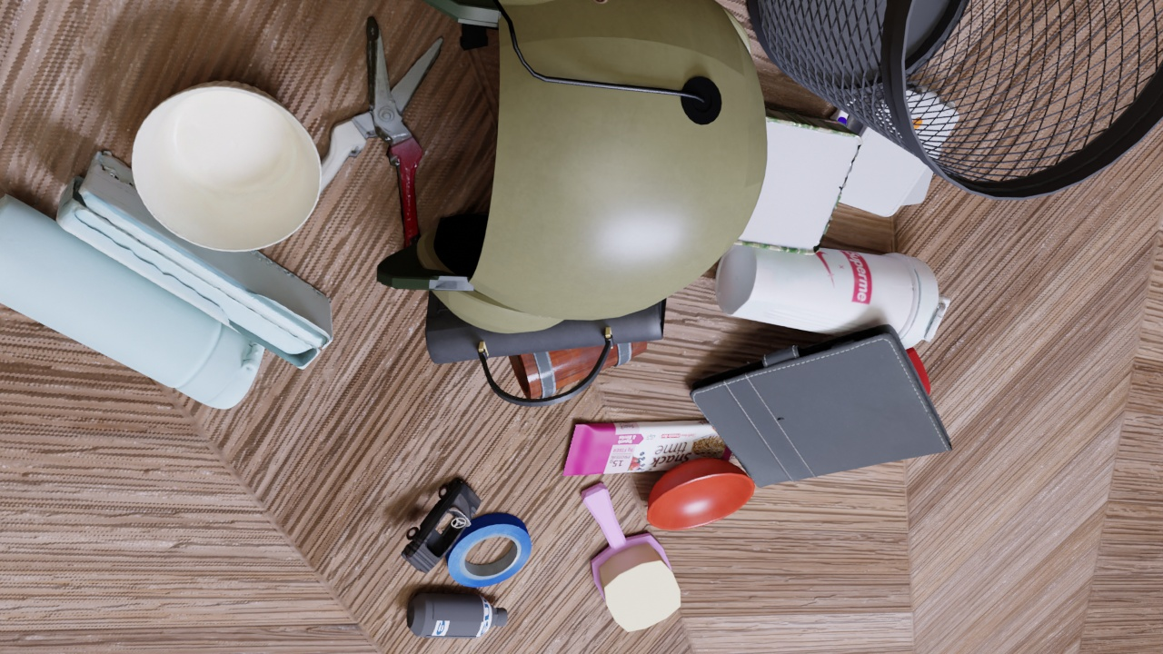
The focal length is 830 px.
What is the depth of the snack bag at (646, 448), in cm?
88.5
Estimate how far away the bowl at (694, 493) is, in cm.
91.0
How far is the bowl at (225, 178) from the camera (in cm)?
56.8
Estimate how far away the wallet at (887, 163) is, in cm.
75.4
